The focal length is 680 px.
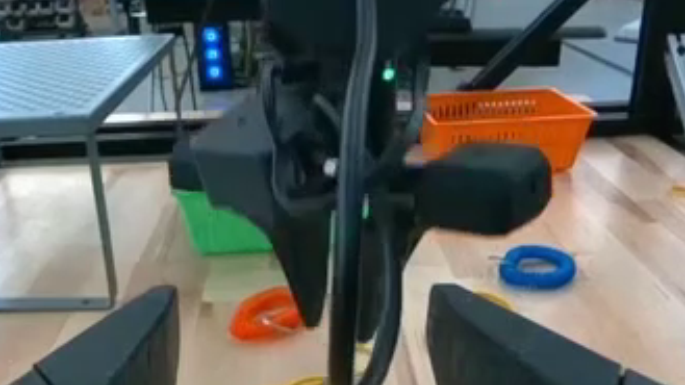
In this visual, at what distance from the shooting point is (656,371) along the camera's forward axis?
0.385 metres

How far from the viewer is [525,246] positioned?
49.6 centimetres

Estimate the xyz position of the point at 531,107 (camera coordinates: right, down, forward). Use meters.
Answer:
(0.186, -0.086, 0.711)

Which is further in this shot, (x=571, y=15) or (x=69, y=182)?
(x=571, y=15)

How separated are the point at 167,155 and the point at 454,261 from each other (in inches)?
14.72

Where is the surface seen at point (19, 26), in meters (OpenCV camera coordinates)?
(-1.965, -1.018, 3.865)

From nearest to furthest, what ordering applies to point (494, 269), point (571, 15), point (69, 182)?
1. point (494, 269)
2. point (69, 182)
3. point (571, 15)

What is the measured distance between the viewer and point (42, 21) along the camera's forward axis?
389.9 cm

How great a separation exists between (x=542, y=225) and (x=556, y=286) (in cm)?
9.6

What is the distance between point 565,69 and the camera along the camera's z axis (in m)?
0.836

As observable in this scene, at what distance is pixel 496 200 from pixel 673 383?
18.5 centimetres

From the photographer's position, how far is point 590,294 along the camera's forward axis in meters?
0.459

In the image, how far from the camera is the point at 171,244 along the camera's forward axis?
1.735ft

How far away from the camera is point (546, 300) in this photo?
450mm

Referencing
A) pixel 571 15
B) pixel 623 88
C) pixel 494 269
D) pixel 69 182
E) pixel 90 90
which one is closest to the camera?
pixel 90 90

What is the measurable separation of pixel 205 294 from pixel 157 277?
48mm

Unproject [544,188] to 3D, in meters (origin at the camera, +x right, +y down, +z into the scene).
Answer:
(0.077, -0.002, 0.277)

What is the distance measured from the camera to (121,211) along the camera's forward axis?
596 mm

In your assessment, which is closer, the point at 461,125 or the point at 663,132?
the point at 461,125

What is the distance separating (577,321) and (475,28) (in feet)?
2.280

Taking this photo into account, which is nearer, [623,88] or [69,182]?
[69,182]

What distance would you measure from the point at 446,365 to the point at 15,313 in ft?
1.332

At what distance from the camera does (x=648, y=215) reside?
575mm
